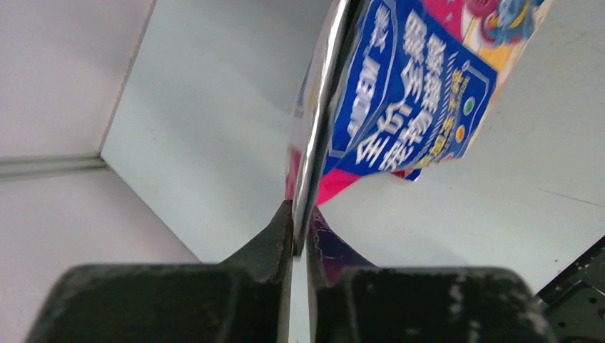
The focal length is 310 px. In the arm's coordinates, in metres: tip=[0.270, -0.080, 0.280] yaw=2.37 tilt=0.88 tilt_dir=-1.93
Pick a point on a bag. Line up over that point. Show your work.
Bag: pixel (399, 107)
Where the gripper would land: (394, 167)
Error right in the picture ~ 0.041 m
Error up in the picture ~ 0.050 m
Picture right, in the arm's axes = (cos(yaw), sin(yaw)) = (cos(2.37), sin(2.37)) = (-0.717, 0.697)
Picture up, in the arm's axes = (-sin(yaw), cos(yaw)) = (-0.697, -0.717)
Move = error right * picture right + error up * picture up = 0.041 * (-0.717, 0.697) + 0.050 * (-0.697, -0.717) = (-0.064, -0.007) m
Goal = tip + move = (0.270, -0.080) + (-0.064, -0.007) = (0.206, -0.087) m
Distance to move = sqrt((-0.064)**2 + (-0.007)**2) = 0.064 m
Already lined up (within 0.02 m)? 0.064 >= 0.02, so no
